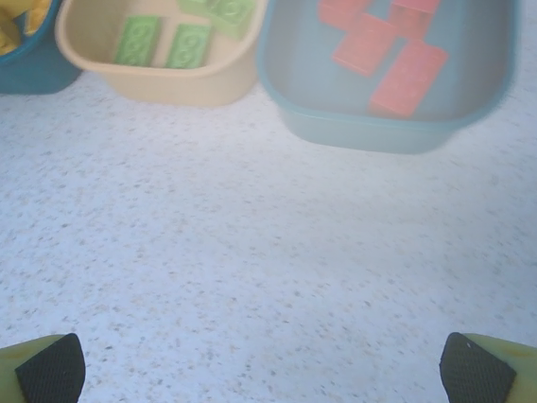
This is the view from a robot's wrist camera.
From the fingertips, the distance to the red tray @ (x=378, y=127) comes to 17.8 centimetres.
